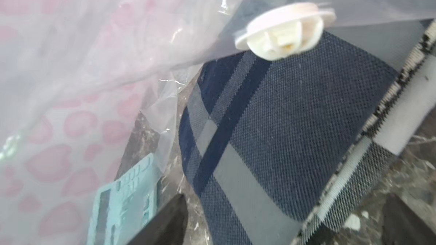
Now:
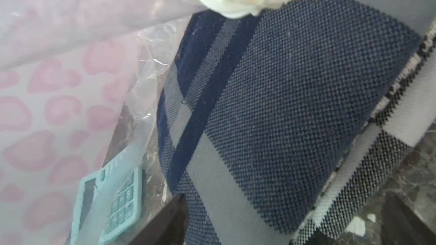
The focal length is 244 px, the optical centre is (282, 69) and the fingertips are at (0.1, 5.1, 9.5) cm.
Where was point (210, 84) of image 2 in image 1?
[234, 103]
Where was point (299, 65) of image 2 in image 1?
[308, 90]
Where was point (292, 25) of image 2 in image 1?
[302, 59]
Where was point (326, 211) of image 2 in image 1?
[328, 208]
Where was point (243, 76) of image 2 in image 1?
[263, 97]
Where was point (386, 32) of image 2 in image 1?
[372, 68]
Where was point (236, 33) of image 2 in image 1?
[256, 62]
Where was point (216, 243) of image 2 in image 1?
[241, 232]
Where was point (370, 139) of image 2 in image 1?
[363, 148]
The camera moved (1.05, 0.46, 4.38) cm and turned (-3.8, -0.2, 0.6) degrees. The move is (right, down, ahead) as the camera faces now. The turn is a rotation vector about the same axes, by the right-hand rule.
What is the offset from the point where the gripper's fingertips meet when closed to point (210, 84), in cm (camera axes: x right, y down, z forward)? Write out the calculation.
Same point in image 1: (234, 103)
Lens distortion: small
Without the rotation = (234, 103) rotated by (3.8, 0.2, -0.6) degrees = (235, 87)
Parallax in x = 235 - 210 = 25 px
Pixels from centre = 235 - 282 = -47 px
Depth = (focal length * move right - pixels from centre * move ahead) / parallax = (244 * 1.05 - (-47) * 4.38) / 25 = (256.2 - (-205.86)) / 25 = 462.06 / 25 = 18.5 cm
Right of the camera = (x - centre x) * depth / focal length = (210 - 282) * 18.5 / 244 = -5.5 cm
Down from the camera = (y - centre y) * depth / focal length = (84 - 69) * 18.5 / 244 = 1.1 cm
Offset = (right, down, depth) - fingertips = (-5.5, 1.1, 18.5) - (0.1, 5.1, 9.5) = (-5.6, -4.0, 9.0) cm
Is that point where the fingertips would close? no
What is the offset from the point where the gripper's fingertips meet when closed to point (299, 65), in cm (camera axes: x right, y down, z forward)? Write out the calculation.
Same point in image 1: (308, 90)
Lens distortion: small
Without the rotation = (308, 90) rotated by (3.8, 0.2, -0.6) degrees = (309, 73)
Parallax in x = 309 - 299 = 10 px
Pixels from centre = 309 - 282 = 27 px
Depth = (focal length * move right - pixels from centre * move ahead) / parallax = (244 * 1.05 - 27 * 4.38) / 10 = (256.2 - 118.26) / 10 = 137.94 / 10 = 13.8 cm
Right of the camera = (x - centre x) * depth / focal length = (299 - 282) * 13.8 / 244 = 1.0 cm
Down from the camera = (y - centre y) * depth / focal length = (65 - 69) * 13.8 / 244 = -0.2 cm
Offset = (right, down, depth) - fingertips = (1.0, -0.2, 13.8) - (0.1, 5.1, 9.5) = (0.9, -5.3, 4.3) cm
Is that point where the fingertips would close? no
